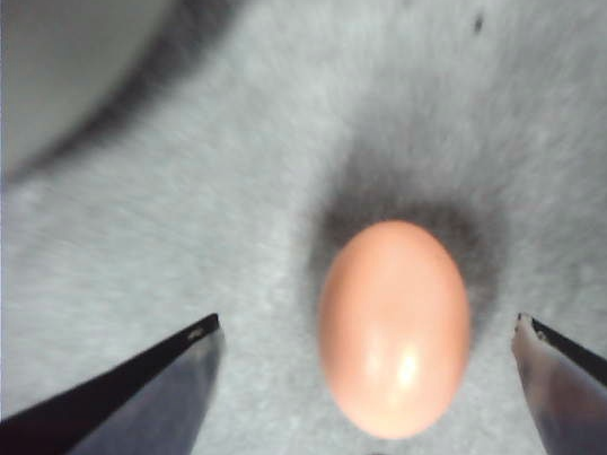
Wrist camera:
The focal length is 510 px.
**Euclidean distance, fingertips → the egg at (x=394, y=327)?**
7 mm

